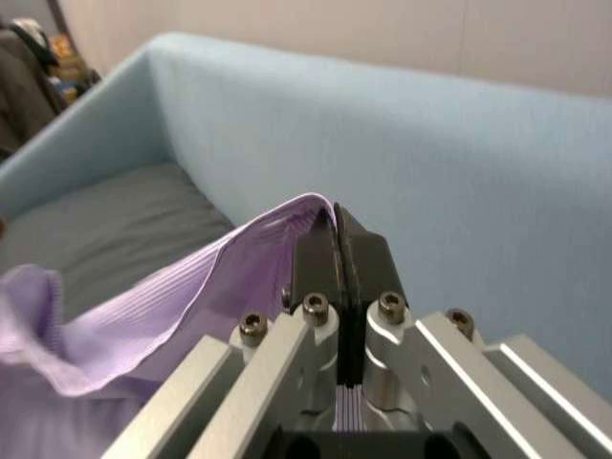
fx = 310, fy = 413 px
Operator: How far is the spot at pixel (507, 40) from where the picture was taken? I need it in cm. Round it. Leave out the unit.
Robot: 37
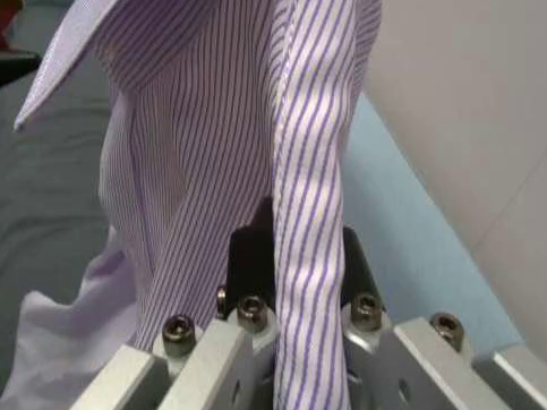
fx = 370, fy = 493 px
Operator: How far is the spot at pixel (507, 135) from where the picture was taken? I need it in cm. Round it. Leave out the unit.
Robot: 49
